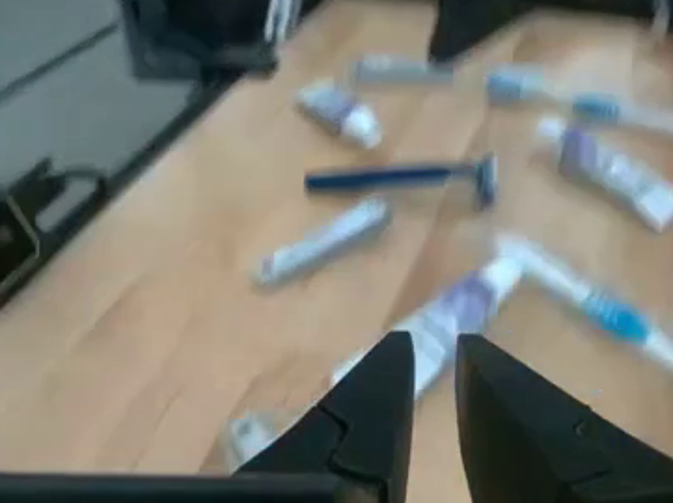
- Fingertips: closer than 500 millimeters to the blue razor seen at 403,177?
= yep
